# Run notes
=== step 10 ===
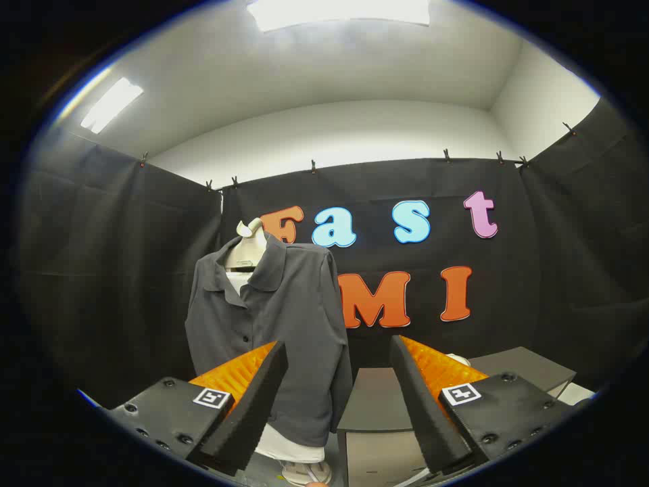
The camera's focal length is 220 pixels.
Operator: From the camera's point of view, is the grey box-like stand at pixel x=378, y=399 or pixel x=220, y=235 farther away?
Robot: pixel x=220, y=235
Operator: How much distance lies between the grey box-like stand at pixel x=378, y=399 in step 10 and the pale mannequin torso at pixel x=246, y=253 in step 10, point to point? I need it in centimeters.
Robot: 55.2 centimetres
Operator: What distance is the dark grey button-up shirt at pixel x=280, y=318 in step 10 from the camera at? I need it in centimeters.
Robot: 45.4 centimetres
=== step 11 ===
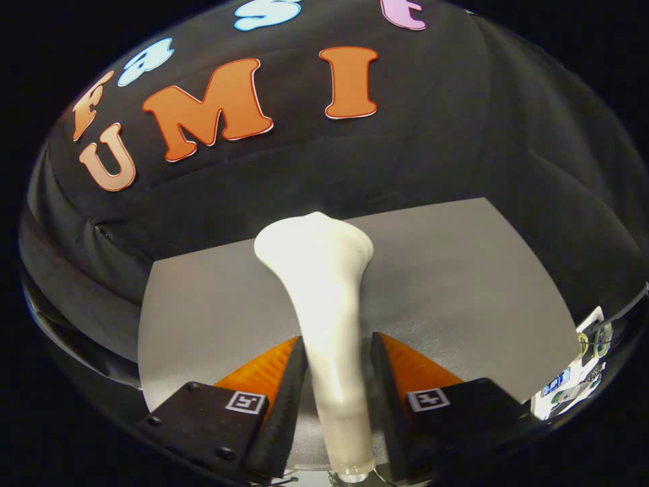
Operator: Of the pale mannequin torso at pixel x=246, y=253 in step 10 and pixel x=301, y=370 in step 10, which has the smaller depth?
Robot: pixel x=301, y=370 in step 10
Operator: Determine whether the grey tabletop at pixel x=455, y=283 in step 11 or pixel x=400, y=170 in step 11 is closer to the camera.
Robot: the grey tabletop at pixel x=455, y=283 in step 11
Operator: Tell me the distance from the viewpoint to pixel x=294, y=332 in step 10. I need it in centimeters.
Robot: 43.8 centimetres
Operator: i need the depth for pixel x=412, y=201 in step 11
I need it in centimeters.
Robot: 93.6 centimetres
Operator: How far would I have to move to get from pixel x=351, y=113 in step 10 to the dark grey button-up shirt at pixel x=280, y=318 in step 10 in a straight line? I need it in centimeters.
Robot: 175.0 centimetres
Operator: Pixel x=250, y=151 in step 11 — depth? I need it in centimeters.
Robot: 65.7 centimetres
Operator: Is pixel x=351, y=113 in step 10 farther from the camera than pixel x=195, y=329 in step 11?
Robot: yep
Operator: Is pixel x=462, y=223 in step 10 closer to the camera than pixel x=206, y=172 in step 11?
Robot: nope
